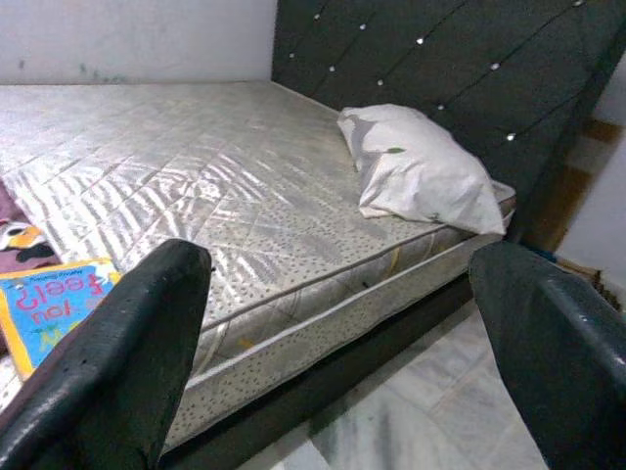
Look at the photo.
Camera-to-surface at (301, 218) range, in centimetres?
87.1
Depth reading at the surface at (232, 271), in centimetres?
68.8
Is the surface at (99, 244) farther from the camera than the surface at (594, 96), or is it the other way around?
surface at (594, 96)
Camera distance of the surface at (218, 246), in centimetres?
74.0
